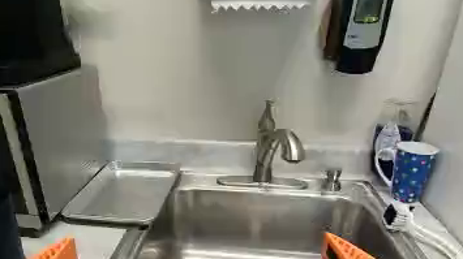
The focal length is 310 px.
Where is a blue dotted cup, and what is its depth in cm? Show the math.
Position in the image: (412, 156)
Edges: (392, 194), (411, 142)
Apparent span = sqrt((411 - 392)^2 + (194 - 142)^2) = 55 px
Physical span ≈ 13.5 cm
Depth = focal length * physical span / apparent span = 310 * 13.5 / 55 = 76.1 cm
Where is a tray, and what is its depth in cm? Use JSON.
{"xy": [128, 191], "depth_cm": 83.6}
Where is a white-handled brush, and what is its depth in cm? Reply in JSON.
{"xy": [398, 218], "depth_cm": 67.0}
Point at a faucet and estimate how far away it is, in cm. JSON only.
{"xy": [268, 141], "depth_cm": 81.5}
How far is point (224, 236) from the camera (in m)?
0.89
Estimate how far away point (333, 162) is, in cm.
91.9
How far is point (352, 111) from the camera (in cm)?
87.5
